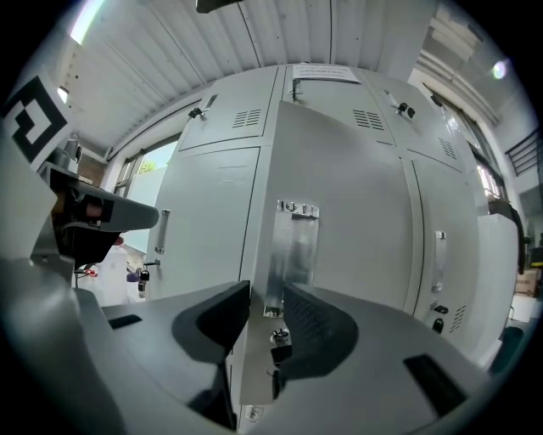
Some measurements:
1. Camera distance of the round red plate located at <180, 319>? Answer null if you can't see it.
null
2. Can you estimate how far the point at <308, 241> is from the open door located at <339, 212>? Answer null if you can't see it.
0.048 meters.
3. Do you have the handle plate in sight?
Yes.
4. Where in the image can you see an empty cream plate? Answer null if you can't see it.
null
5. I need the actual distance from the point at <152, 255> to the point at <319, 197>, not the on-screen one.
0.389 meters.
